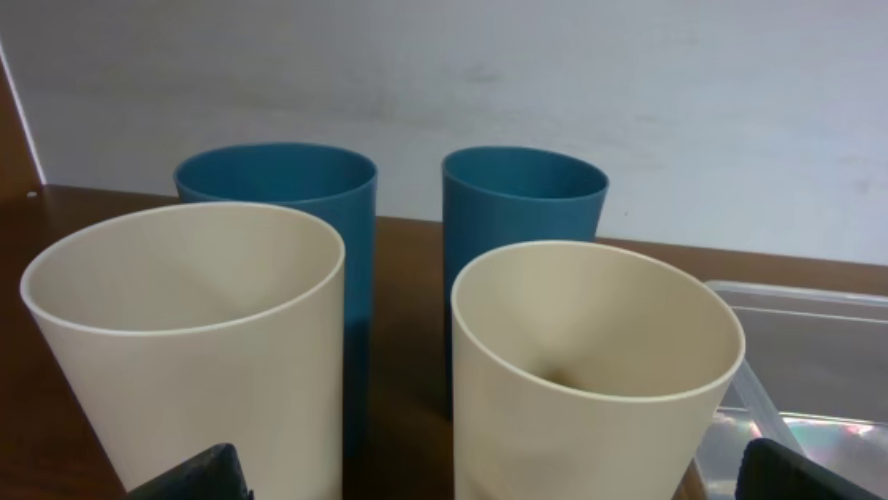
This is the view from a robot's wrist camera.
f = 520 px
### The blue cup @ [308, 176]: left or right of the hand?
Left.

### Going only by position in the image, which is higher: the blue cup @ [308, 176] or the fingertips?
The blue cup @ [308, 176].

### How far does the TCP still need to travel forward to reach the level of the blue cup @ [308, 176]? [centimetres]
21.2cm.

